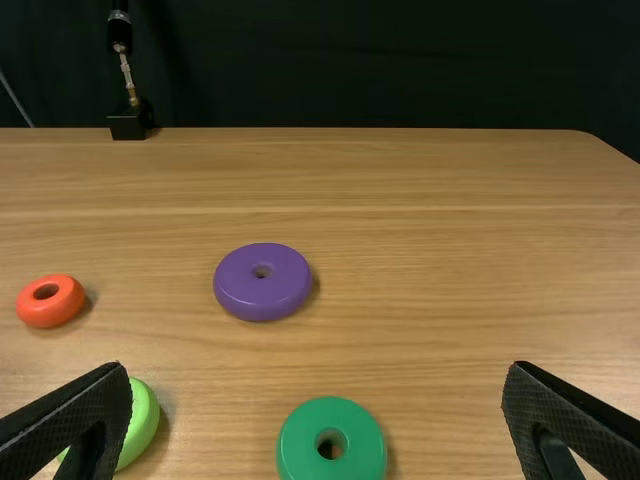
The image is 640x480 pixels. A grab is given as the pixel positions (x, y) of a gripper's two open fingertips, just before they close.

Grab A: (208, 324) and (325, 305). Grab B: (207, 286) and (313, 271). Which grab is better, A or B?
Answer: B

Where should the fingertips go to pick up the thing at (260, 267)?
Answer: [[206, 291], [318, 281]]

